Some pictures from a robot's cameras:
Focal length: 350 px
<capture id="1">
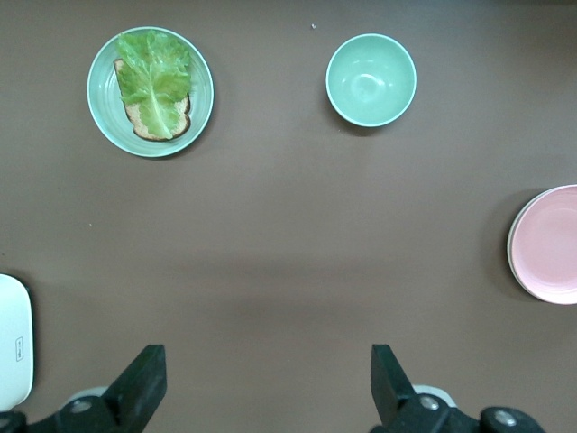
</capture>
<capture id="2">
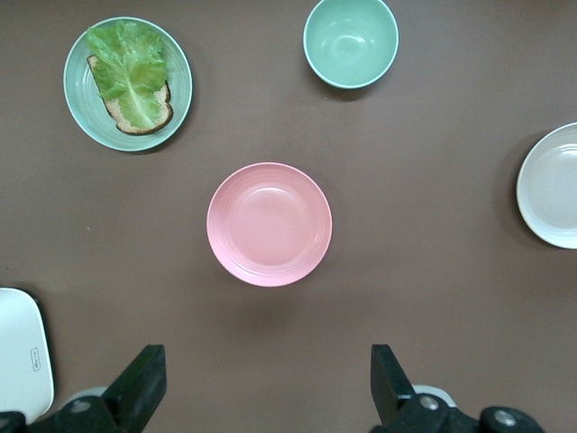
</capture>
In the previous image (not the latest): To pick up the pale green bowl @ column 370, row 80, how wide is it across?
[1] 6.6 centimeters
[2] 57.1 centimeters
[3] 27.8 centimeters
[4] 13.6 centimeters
4
